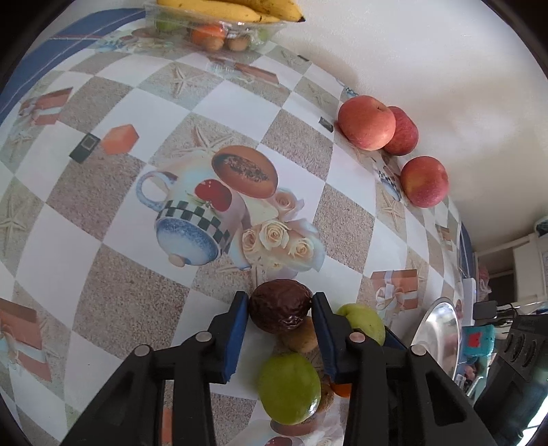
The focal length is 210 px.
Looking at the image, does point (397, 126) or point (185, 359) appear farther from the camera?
point (397, 126)

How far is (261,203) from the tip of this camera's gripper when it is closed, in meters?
0.067

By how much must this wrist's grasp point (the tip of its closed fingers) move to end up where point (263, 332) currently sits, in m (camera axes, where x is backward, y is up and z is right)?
(-0.002, -0.026, -0.009)

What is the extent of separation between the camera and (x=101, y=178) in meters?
0.102

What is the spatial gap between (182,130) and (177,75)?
8.0 centimetres

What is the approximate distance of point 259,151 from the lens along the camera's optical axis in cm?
15.9

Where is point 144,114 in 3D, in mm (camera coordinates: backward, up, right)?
(-121, 102, -106)

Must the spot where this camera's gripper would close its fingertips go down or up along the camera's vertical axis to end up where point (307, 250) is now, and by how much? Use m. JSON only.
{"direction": "up", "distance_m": 0.028}

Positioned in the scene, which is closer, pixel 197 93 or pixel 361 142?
pixel 197 93

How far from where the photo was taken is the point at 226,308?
12.6 centimetres

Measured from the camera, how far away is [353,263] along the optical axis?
0.588 feet

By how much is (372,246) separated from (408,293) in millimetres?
86

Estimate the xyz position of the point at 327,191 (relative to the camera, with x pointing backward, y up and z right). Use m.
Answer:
(-0.181, 0.045, 0.044)

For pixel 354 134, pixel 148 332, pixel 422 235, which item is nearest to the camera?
pixel 148 332

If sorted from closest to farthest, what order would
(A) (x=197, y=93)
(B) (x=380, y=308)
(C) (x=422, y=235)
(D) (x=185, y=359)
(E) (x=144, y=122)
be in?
1. (D) (x=185, y=359)
2. (E) (x=144, y=122)
3. (A) (x=197, y=93)
4. (B) (x=380, y=308)
5. (C) (x=422, y=235)

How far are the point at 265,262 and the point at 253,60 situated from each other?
0.841ft

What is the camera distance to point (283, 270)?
0.149 metres

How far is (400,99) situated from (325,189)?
0.938 ft

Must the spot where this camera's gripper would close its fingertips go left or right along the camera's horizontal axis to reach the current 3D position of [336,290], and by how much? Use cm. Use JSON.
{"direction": "right", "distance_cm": 4.9}

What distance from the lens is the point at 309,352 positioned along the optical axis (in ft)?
0.470

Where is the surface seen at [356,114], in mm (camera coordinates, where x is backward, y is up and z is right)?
(-192, 141, 88)

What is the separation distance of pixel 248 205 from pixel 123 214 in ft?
0.286

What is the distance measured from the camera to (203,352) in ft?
0.218

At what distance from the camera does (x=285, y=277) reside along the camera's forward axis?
14.8cm

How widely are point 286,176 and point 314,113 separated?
11.3cm

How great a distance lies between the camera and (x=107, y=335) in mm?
86
